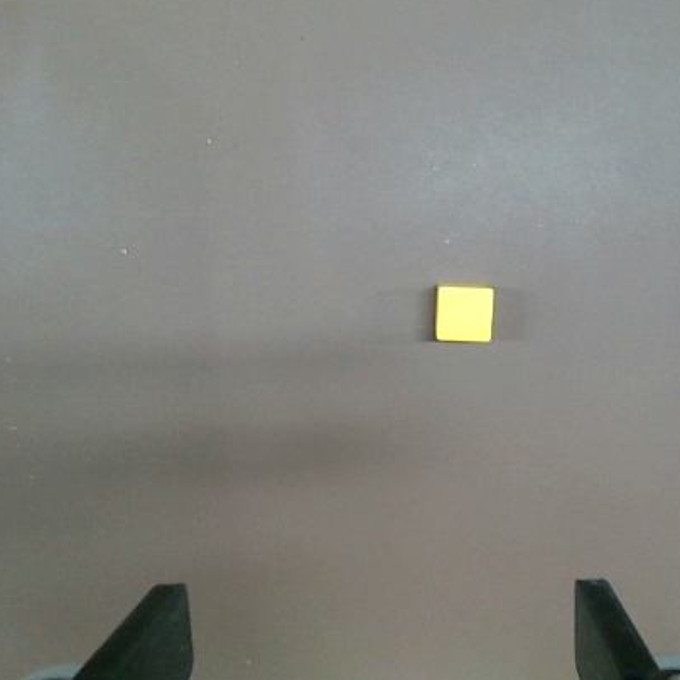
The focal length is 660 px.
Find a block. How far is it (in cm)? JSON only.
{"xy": [464, 313], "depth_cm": 61.5}
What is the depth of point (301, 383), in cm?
66.0
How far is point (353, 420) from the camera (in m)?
0.667
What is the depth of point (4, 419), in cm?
66.4
